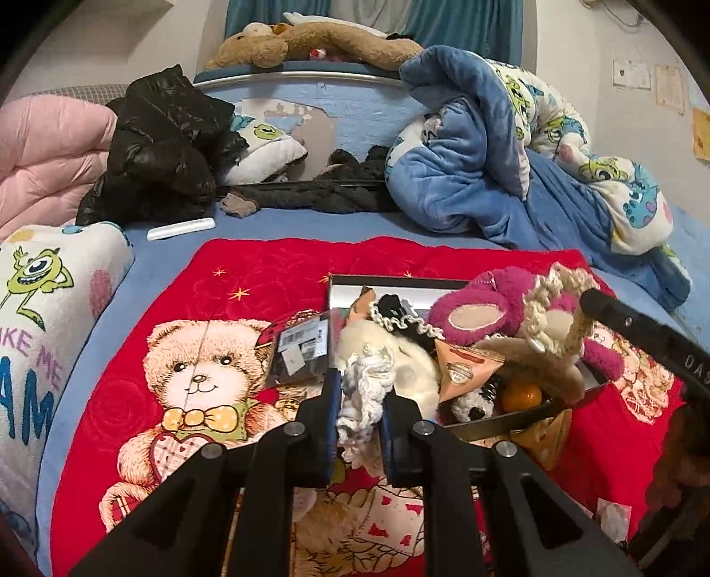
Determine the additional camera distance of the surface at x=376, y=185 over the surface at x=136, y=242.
12.8 inches

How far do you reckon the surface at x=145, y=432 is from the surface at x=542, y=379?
13.7 inches

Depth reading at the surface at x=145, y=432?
6.1 inches

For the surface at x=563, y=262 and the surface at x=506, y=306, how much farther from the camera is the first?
11.8 inches

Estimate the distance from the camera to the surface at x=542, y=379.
7.8 inches

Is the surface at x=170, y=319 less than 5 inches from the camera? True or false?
False

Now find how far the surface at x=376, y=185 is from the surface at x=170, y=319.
26.8 inches

